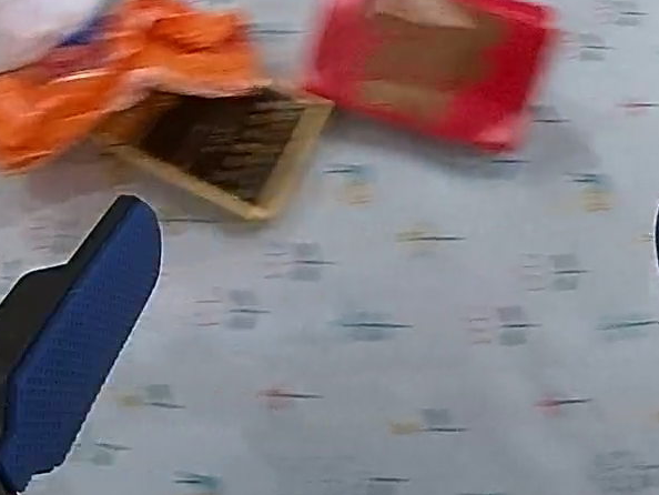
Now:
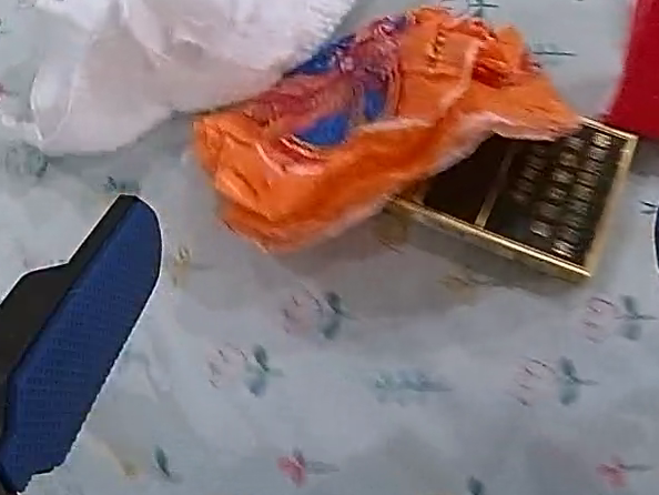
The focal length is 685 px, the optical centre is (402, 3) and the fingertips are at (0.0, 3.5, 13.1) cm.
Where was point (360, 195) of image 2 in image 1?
[63, 134]
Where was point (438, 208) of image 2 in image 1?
[154, 154]
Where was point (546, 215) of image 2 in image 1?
[230, 165]
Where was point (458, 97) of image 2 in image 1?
[129, 55]
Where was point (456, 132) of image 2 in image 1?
[123, 84]
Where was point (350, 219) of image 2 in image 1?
[58, 153]
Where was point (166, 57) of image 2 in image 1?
out of view
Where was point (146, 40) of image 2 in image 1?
out of view
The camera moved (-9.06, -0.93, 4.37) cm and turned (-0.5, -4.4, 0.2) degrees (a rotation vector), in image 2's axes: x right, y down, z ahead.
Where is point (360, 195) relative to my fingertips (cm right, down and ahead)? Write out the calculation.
Same point in image 1: (63, 134)
Lens distortion: too large to triangulate
Depth ~ 18.3 cm
Right of the camera ~ -1.2 cm
Down from the camera ~ 5.3 cm
Offset = (right, down, depth) - fingertips = (-1.2, 5.3, 18.3) - (0.0, 3.5, 13.1) = (-1.2, 1.8, 5.2) cm
Between the fingers? no
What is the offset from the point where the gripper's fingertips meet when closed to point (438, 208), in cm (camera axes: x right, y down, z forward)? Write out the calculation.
Same point in image 1: (154, 154)
Lens distortion: too large to triangulate
Depth ~ 21.4 cm
Right of the camera ~ 1.2 cm
Down from the camera ~ 6.6 cm
Offset = (right, down, depth) - fingertips = (1.2, 6.6, 21.4) - (0.0, 3.5, 13.1) = (1.2, 3.1, 8.3) cm
Between the fingers? no
